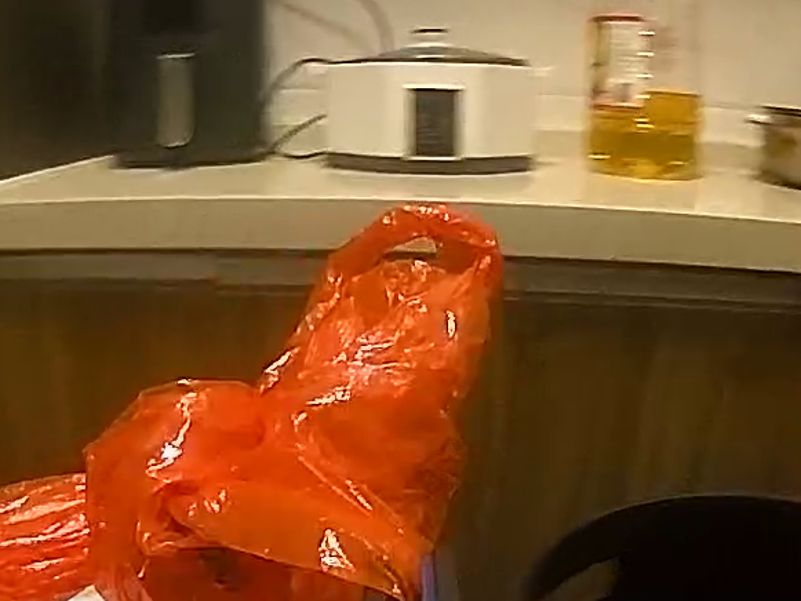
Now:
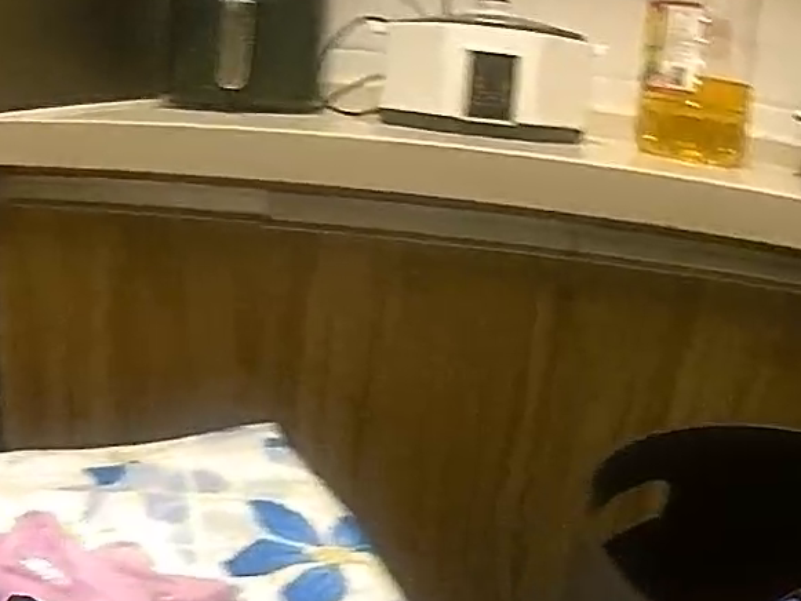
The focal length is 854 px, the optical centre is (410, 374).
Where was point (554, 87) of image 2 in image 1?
[499, 116]
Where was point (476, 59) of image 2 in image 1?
[417, 97]
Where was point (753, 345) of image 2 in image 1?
[716, 368]
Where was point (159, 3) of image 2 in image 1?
[100, 57]
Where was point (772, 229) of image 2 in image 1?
[727, 252]
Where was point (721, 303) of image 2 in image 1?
[680, 329]
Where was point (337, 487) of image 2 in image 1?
hidden
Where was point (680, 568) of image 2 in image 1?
out of view
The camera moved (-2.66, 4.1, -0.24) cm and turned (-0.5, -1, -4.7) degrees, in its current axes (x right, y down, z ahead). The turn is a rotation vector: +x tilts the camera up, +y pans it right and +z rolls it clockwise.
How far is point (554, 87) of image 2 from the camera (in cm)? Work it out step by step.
Match in image 1: (499, 116)
Lens distortion: too large to triangulate
Depth ≈ 99.6 cm
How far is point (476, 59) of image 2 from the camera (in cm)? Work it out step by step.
Match in image 1: (417, 97)
Lens distortion: too large to triangulate
Depth ≈ 95.8 cm
